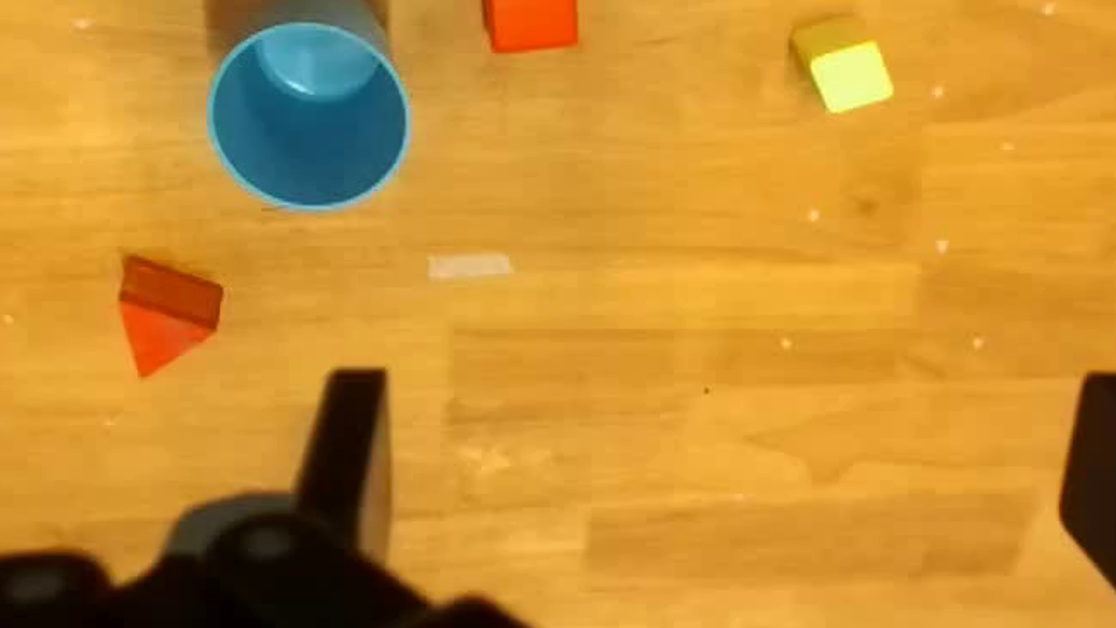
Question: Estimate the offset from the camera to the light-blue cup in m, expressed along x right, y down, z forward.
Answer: -0.095, -0.105, 0.572

